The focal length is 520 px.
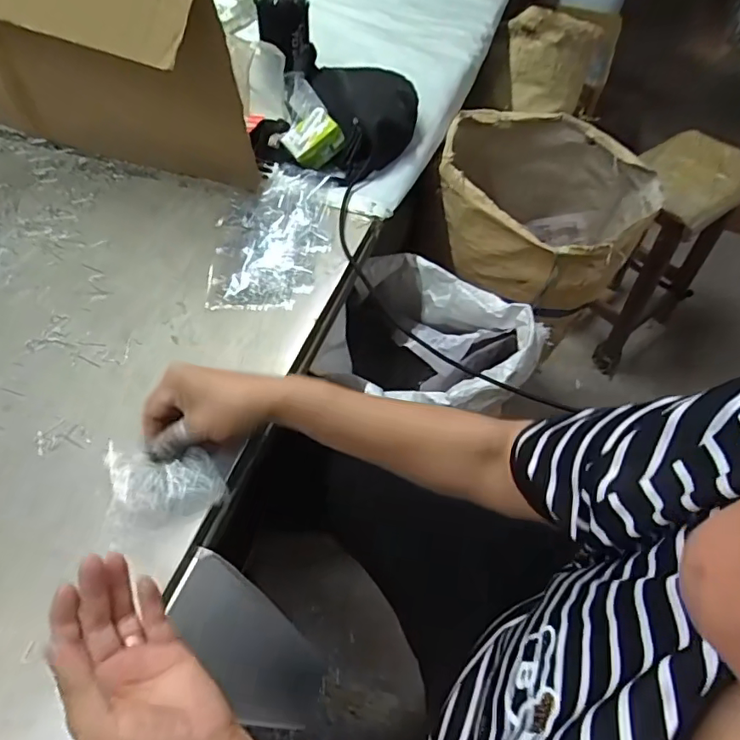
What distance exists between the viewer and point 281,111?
2.629 feet

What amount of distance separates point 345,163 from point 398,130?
8.9 cm

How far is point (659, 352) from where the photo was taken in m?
1.698

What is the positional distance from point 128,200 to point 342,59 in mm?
627

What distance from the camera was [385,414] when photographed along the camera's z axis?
446mm

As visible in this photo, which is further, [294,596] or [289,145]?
[294,596]

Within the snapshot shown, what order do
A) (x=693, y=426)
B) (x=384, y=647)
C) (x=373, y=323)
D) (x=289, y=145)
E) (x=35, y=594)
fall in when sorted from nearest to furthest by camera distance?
(x=693, y=426) → (x=35, y=594) → (x=289, y=145) → (x=373, y=323) → (x=384, y=647)

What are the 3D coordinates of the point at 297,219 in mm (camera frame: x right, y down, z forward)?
(-92, -192, 666)

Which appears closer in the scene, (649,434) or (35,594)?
(649,434)

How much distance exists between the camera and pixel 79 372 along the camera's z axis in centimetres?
53.1

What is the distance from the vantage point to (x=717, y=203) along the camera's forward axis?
1169 millimetres

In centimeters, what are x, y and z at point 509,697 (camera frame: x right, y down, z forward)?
(8.3, 19.3, 30.9)

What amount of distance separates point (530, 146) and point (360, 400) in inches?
32.44

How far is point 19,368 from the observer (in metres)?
0.532

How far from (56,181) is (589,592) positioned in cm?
80.7

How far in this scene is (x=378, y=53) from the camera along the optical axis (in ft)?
3.554

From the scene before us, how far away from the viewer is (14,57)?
0.712m

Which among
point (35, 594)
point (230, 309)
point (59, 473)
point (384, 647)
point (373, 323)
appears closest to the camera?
point (35, 594)

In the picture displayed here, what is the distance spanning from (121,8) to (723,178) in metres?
1.273

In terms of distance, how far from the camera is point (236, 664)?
0.432 m

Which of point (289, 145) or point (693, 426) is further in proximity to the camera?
point (289, 145)

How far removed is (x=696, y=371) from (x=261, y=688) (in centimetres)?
169.5

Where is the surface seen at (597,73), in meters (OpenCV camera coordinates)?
(0.971, -1.265, 2.234)
